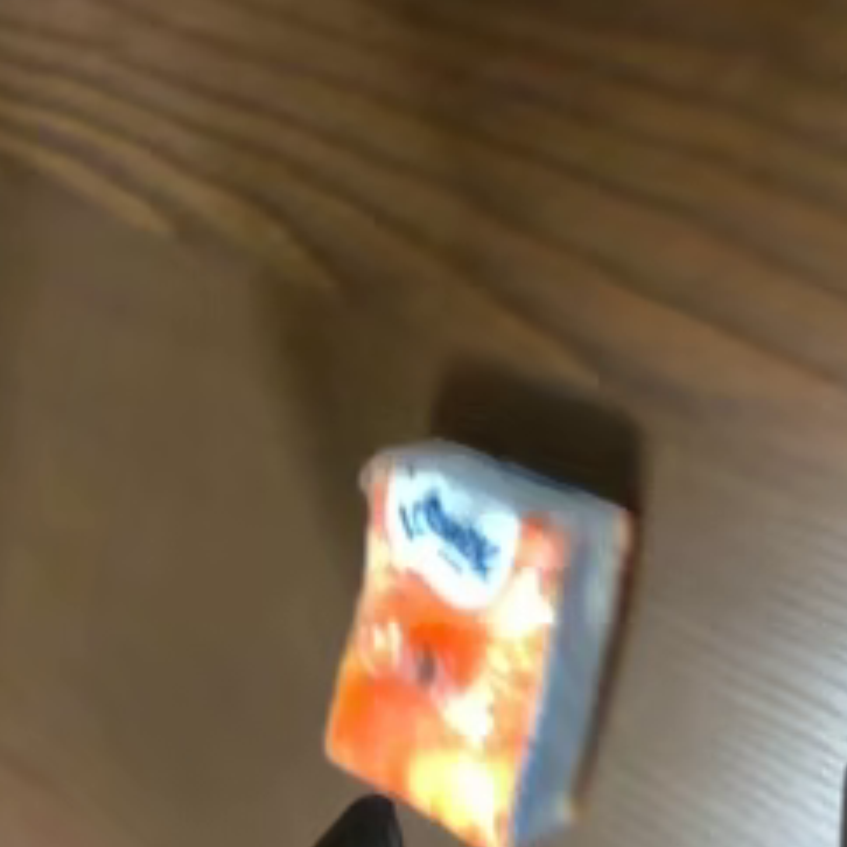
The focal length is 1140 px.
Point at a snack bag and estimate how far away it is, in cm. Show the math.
Position in the image: (495, 544)
Endpoints: (429, 814), (508, 466)
Size in pixels = sqrt((508 - 429)**2 + (814 - 466)**2) = 357 px
True size ~ 7.4 cm
Depth = focal length * true size / size in pixels = 1140 * 7.4 / 357 = 23.6 cm
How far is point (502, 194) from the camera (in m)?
0.240
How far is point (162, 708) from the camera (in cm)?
32.4
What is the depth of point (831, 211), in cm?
20.4
